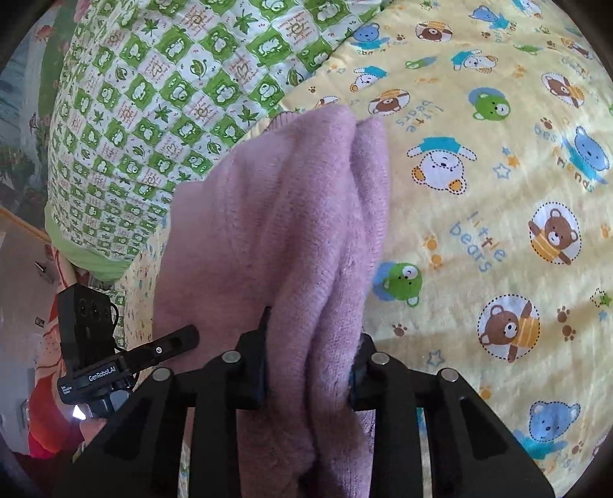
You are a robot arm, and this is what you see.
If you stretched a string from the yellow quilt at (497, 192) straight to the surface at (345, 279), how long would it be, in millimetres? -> About 85 millimetres.
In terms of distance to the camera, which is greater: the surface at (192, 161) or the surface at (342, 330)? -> The surface at (192, 161).
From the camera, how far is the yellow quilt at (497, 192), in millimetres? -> About 81 millimetres.
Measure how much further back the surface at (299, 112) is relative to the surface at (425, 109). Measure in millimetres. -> About 101 millimetres.
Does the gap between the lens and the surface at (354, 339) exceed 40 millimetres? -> Yes.
